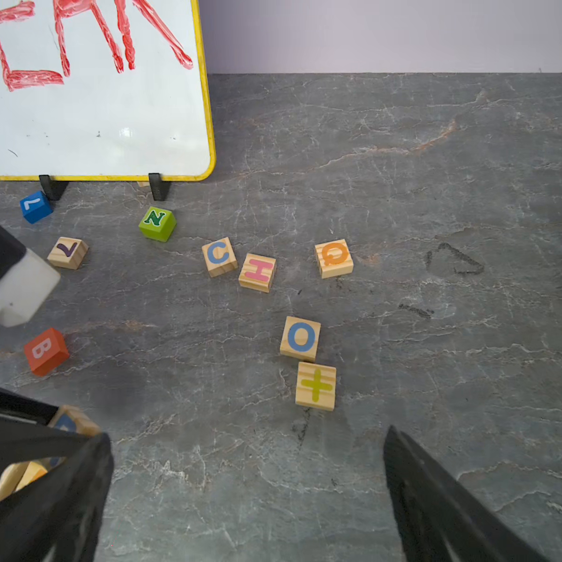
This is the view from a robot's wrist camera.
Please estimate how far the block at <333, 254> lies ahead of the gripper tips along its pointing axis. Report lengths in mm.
218 mm
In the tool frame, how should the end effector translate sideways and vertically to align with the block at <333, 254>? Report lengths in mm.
right 82 mm, down 32 mm
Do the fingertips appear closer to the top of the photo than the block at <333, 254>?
no
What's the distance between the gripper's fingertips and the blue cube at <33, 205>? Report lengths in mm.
416 mm
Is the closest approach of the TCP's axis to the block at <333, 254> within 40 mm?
no
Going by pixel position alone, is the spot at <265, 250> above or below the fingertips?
above
